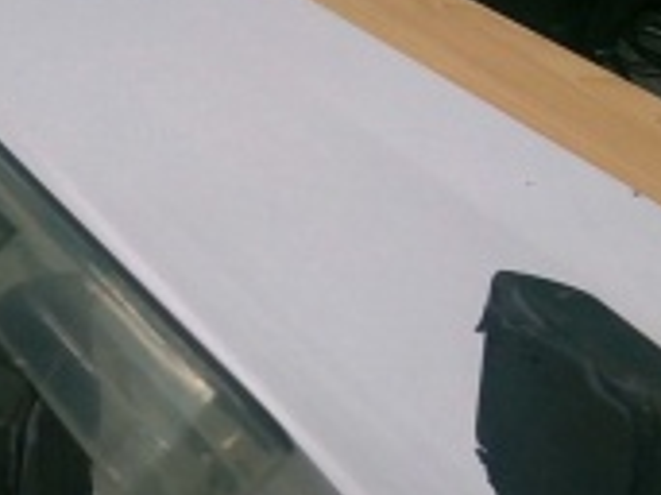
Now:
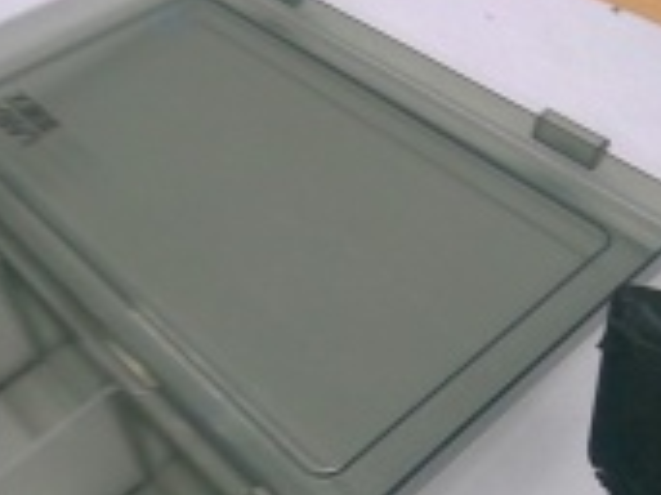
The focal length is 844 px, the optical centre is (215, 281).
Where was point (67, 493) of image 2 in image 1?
out of view
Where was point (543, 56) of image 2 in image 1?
[573, 225]
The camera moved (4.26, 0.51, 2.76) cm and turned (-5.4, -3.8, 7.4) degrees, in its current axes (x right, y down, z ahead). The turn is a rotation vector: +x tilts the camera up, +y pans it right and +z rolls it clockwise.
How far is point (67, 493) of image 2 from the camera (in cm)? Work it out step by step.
Same point in image 1: out of view, so can't triangulate
Depth: about 18.1 cm
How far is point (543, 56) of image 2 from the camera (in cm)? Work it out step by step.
Same point in image 1: (573, 225)
Lens distortion: small
Corrected for the turn = (573, 225) rotated by (5.4, 3.8, -7.4) degrees = (630, 90)
Parallax in x = 630 - 543 = 87 px
Pixels from centre = 630 - 215 = 415 px
Depth = (focal length * move right - pixels from centre * move ahead) / parallax = (844 * 4.26 - 415 * 2.76) / 87 = (3595.44 - 1145.4) / 87 = 2450.04 / 87 = 28.2 cm
